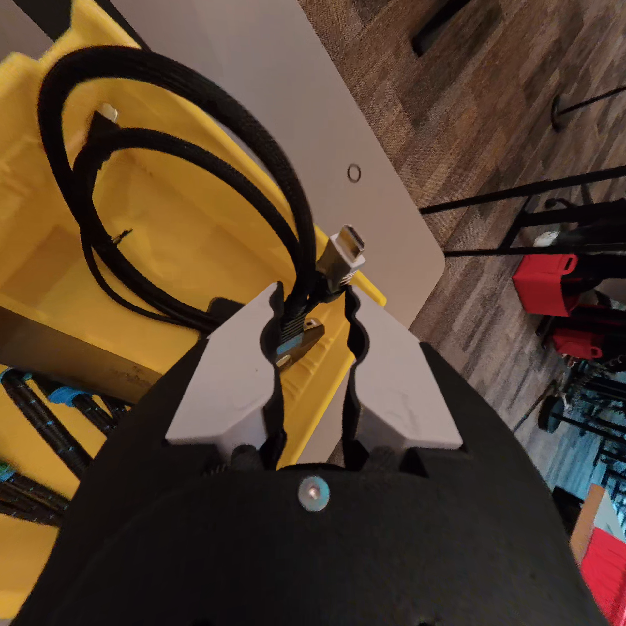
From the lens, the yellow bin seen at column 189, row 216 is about 217 millimeters away.
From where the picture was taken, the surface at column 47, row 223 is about 163 millimeters away.
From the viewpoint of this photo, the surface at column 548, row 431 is 2587 millimeters away.
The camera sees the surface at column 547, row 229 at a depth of 2110 millimeters.
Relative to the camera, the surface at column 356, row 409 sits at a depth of 71 millimeters.
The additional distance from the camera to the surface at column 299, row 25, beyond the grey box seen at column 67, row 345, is 79 millimeters.
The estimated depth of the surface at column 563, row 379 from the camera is 2772 millimeters.
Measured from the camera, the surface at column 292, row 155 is 255 millimeters away.
